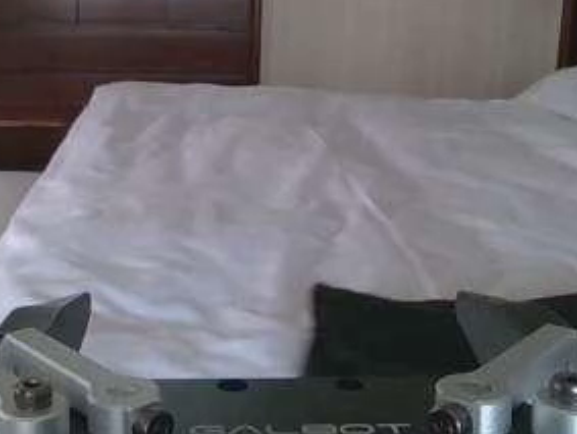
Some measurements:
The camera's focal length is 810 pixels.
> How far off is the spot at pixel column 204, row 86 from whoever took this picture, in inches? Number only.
70.3
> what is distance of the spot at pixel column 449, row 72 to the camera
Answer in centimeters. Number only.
397.2
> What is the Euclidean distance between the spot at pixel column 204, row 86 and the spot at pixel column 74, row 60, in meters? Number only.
1.614
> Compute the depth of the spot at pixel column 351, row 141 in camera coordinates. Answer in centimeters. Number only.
130.2
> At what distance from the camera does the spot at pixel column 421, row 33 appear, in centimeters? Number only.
389.3
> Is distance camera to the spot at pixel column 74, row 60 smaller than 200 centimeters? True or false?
False.
